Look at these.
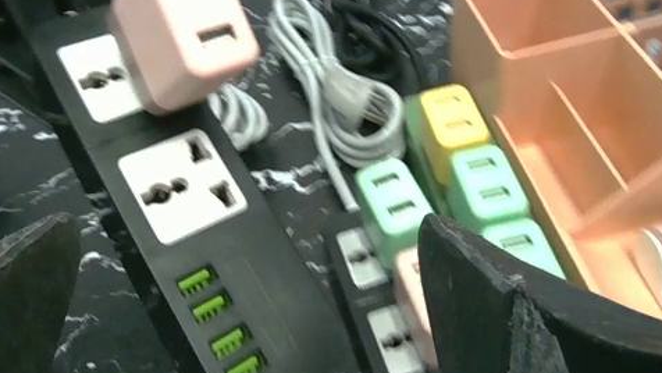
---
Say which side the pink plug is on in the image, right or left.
Left

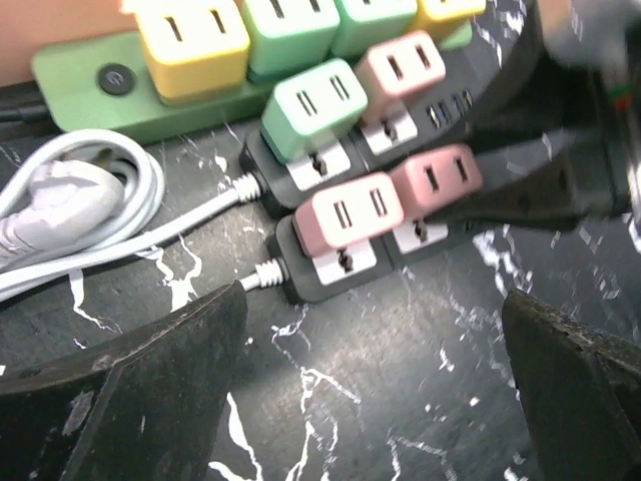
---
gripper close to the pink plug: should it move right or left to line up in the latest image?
Right

